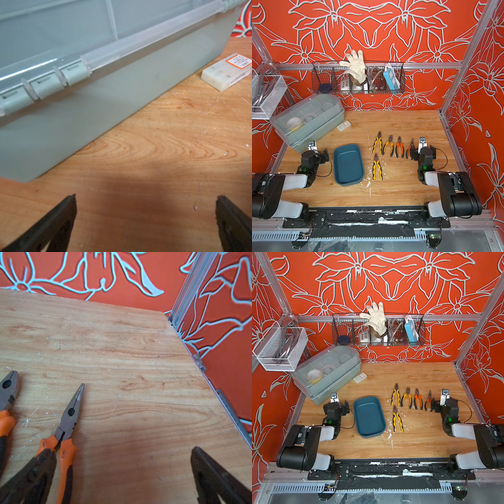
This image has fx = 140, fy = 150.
Find the depth of the translucent grey-green lidded bin at pixel <92, 104>. Roughly is fine.

Approx. 136 millimetres.

Compute the lateral displacement of the translucent grey-green lidded bin at pixel <92, 104> from the center of the fingertips. Roughly is fine.

Left 49 millimetres.

